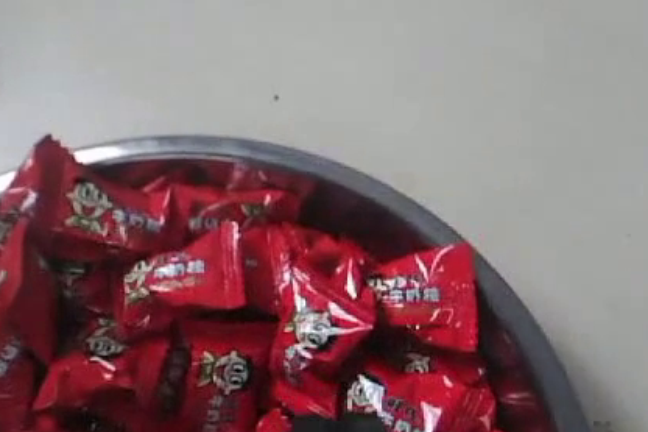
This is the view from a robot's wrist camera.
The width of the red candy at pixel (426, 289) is 27 millimetres.
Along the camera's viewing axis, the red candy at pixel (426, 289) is 212 millimetres out.
